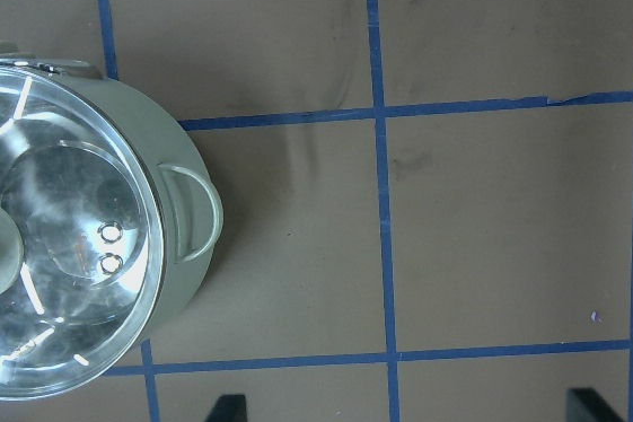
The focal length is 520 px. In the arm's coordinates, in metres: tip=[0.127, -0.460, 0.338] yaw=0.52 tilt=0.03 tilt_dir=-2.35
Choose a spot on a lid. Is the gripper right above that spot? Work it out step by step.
Lid: pixel (81, 237)
Going straight down, the gripper lands at: (387, 233)
Offset right in the image ≈ -0.255 m
Offset up in the image ≈ 0.011 m
Image right, in the arm's axes = (cos(yaw), sin(yaw)) = (cos(0.52), sin(0.52)) = (0.868, 0.497)
Image up, in the arm's axes = (-sin(yaw), cos(yaw)) = (-0.497, 0.868)
Move = offset right · image right + offset up · image up = -0.255 · (0.868, 0.497) + 0.011 · (-0.497, 0.868) = (-0.227, -0.117) m
Target = tip + move = (0.127, -0.460) + (-0.227, -0.117) = (-0.100, -0.577) m
Distance to move = √((-0.227)² + (-0.117)²) = 0.255 m
Lined up (within 0.02 m)? 0.255 ≥ 0.02, so no
